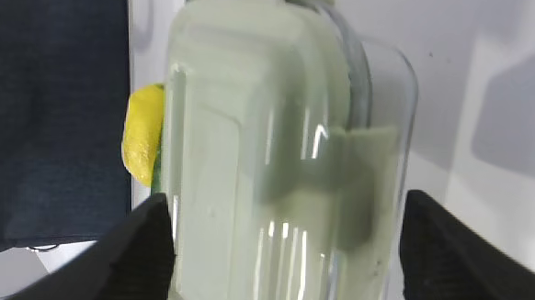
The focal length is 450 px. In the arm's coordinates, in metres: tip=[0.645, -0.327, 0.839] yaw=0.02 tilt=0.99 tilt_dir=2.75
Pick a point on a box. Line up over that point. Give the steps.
Box: pixel (267, 153)
Where the gripper would land: (283, 221)
Error right in the picture ≈ -0.001 m
Error up in the picture ≈ 0.019 m
Picture right, in the arm's axes = (cos(yaw), sin(yaw)) = (cos(0.02), sin(0.02)) = (1.000, 0.020)
Picture up, in the arm's axes = (-sin(yaw), cos(yaw)) = (-0.020, 1.000)
Move = error right × picture right + error up × picture up = -0.001 × (1.000, 0.020) + 0.019 × (-0.020, 1.000) = (-0.001, 0.019) m
Target = tip + move = (0.645, -0.327) + (-0.001, 0.019) = (0.644, -0.308) m
Distance to move = √((-0.001)² + 0.019²) = 0.019 m
Lined up before the move (within 0.02 m)? 0.019 < 0.02, so yes
